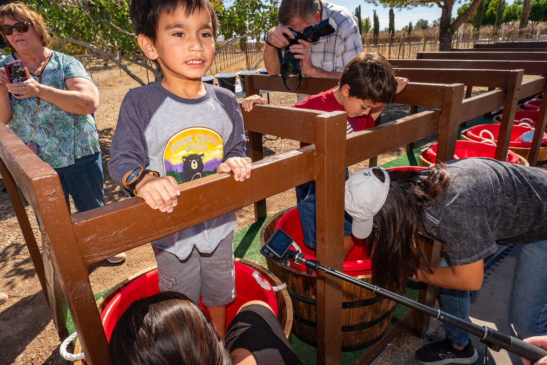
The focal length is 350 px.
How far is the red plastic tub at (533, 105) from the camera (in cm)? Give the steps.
Edges: (523, 104), (540, 105)
Real size ≈ 28.4 cm
Size in the image = √((540 − 523)² + (105 − 104)²) = 17 px
Depth = focal length × real size ÷ size in the image = 350 × 28.4 ÷ 17 = 584.7 cm
